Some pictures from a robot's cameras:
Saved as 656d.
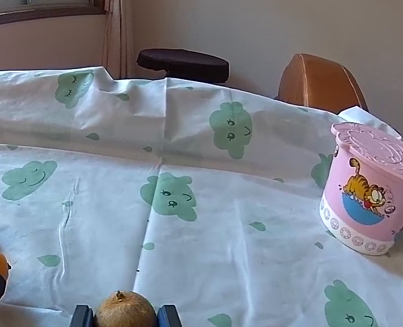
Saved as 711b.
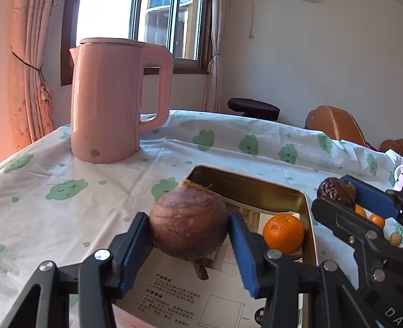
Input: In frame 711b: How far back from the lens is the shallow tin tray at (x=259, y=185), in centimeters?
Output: 24.0 cm
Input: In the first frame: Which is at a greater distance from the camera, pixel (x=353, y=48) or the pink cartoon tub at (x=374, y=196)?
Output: pixel (x=353, y=48)
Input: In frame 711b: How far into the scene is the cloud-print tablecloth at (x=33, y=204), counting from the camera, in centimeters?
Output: 18.8 cm
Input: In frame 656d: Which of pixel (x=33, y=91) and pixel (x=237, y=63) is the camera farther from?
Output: pixel (x=237, y=63)
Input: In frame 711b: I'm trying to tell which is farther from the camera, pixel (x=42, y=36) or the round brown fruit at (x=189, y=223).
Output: pixel (x=42, y=36)
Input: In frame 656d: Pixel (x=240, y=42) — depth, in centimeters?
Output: 223.8 cm
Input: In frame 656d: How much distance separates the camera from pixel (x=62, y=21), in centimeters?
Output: 168.7 cm
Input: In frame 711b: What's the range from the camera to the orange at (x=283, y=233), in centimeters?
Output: 17.8 cm
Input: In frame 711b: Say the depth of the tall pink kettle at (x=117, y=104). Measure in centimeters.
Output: 29.4 cm
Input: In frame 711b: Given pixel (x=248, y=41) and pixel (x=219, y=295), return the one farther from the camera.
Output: pixel (x=248, y=41)
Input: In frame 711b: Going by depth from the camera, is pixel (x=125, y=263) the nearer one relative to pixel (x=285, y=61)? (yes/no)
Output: yes
